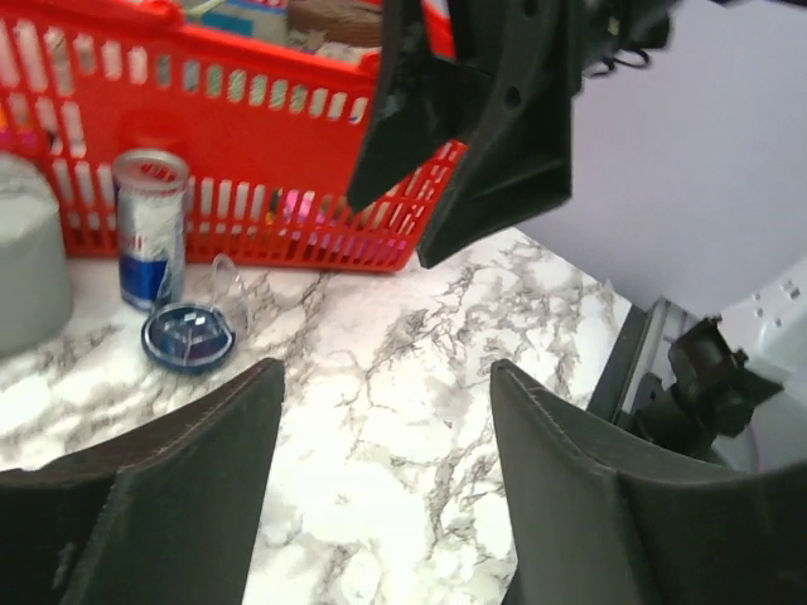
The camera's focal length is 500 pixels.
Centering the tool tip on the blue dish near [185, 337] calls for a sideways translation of 17.8 cm to the left.
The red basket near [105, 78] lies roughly 32.7 cm from the fingertips.
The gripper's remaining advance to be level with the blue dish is 16.4 cm.
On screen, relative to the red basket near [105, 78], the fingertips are lower.
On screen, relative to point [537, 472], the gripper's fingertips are higher.
